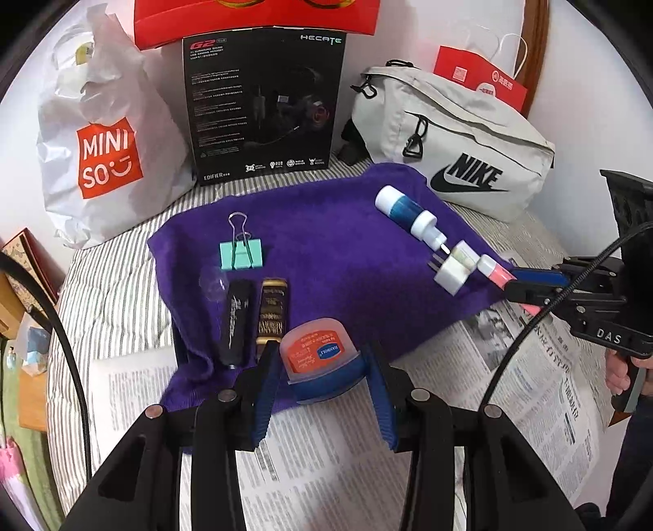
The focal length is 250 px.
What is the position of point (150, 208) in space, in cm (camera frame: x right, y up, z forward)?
(-22.9, 10.0, 26.6)

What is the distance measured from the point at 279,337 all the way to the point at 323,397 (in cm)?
9.2

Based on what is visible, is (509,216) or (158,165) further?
(509,216)

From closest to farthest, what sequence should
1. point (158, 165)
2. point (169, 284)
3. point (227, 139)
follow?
point (169, 284) → point (158, 165) → point (227, 139)

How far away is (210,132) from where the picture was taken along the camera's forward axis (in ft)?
0.88

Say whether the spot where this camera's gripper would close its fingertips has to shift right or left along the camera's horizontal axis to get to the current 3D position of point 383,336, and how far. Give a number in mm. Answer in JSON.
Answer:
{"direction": "right", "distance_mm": 53}

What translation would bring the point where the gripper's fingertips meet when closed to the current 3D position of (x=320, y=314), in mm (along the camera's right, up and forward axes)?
(-2, 8, 86)

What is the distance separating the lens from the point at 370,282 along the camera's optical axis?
0.24 meters

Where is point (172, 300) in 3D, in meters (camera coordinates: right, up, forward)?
(-0.119, -0.013, 0.173)

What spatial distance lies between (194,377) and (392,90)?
40.1 cm

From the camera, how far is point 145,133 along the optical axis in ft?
0.59

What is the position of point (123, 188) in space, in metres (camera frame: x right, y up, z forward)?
(-0.231, 0.110, 0.206)

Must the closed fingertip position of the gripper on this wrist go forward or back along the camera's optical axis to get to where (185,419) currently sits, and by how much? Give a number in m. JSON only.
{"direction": "back", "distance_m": 0.064}

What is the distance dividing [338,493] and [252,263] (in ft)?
0.70

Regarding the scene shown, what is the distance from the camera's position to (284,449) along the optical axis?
15.0 centimetres

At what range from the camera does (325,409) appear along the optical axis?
0.17 meters

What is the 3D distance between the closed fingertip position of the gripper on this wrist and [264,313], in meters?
0.09

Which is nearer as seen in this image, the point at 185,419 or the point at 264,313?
the point at 185,419

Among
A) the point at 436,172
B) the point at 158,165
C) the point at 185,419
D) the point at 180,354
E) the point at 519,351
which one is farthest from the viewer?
the point at 436,172

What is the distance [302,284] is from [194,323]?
0.10m

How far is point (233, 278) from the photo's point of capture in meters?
0.23

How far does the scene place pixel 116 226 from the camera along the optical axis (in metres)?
0.24

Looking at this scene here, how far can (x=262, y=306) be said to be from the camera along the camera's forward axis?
0.670 feet

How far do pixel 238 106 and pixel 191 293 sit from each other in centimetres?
24.6

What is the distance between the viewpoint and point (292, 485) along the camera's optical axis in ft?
0.43

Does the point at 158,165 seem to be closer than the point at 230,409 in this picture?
No

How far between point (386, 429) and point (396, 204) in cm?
26.3
